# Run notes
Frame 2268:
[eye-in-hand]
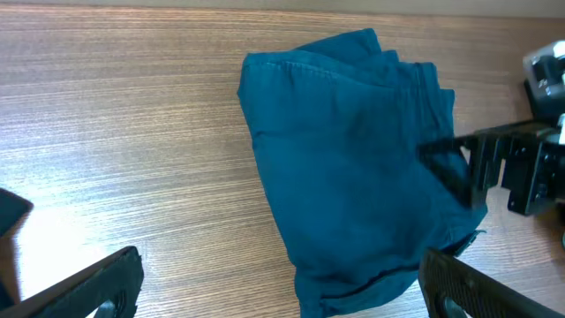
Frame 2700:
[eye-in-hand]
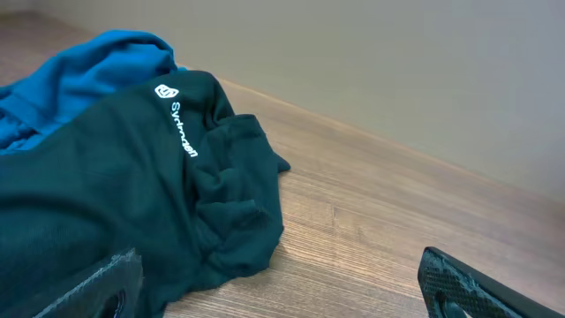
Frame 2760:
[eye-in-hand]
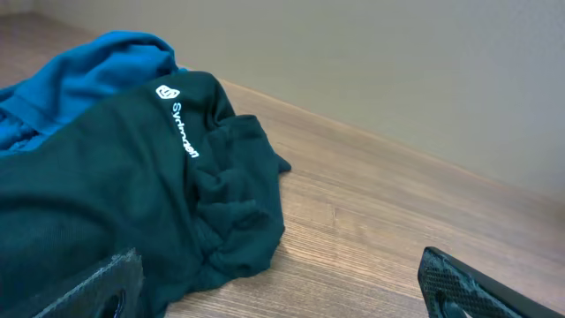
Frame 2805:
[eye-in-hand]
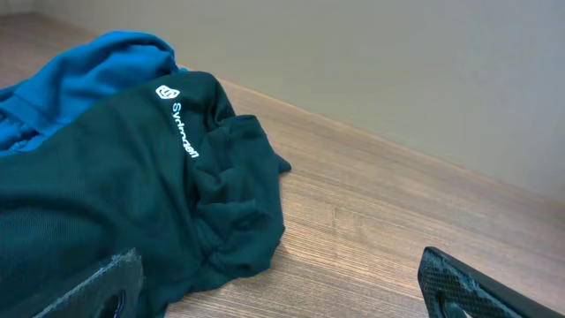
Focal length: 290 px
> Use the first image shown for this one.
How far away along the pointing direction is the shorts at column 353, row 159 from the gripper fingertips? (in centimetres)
It's 21.8 cm.
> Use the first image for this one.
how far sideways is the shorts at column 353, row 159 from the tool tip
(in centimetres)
About 7.9 cm to the right, I think.
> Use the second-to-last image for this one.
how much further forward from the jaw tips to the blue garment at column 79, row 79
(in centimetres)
23.3 cm ahead.
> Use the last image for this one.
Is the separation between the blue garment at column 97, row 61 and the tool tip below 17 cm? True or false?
false
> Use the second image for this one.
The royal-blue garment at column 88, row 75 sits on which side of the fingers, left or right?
Left, no doubt.
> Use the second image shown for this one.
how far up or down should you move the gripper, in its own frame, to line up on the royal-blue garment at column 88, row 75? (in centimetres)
That's 2.0 cm up, gripper frame.
